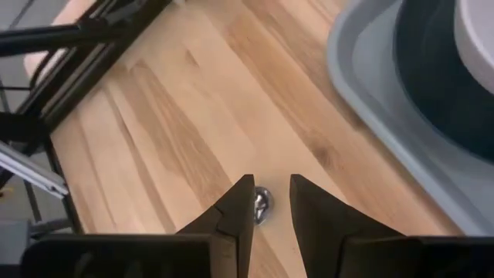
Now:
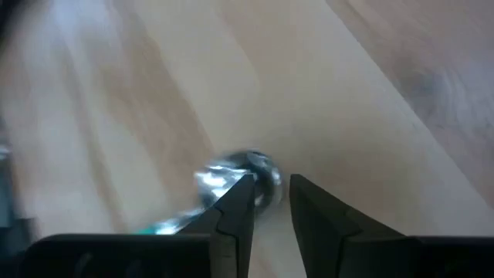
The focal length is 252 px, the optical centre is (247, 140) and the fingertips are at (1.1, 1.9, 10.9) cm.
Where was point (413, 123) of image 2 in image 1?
[320, 169]
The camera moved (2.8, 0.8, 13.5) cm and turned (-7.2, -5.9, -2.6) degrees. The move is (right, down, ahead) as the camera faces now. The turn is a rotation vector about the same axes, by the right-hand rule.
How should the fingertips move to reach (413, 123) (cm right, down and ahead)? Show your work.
In image 1: (320, 169)
Lens distortion: small
Corrected for the turn = (320, 169) rotated by (7.2, 5.9, 2.6) degrees = (348, 142)
Disparity in x = 348 - 413 = -65 px
Pixels from centre = 348 - 247 = 101 px
Depth = (focal length * move right - pixels from centre * move ahead) / disparity = (252 * 2.8 - 101 * 13.5) / (-65) = (705.6 - 1363.5) / (-65) = -657.9 / (-65) = 10.1 cm
Right of the camera = (x - centre x) * depth / focal length = (413 - 247) * 10.1 / 252 = 6.7 cm
Down from the camera = (y - centre y) * depth / focal length = (123 - 140) * 10.1 / 252 = -0.7 cm
Offset = (right, down, depth) - fingertips = (6.7, -0.7, 10.1) - (1.1, 1.9, 10.9) = (5.6, -2.6, -0.8) cm
Between the fingers? no
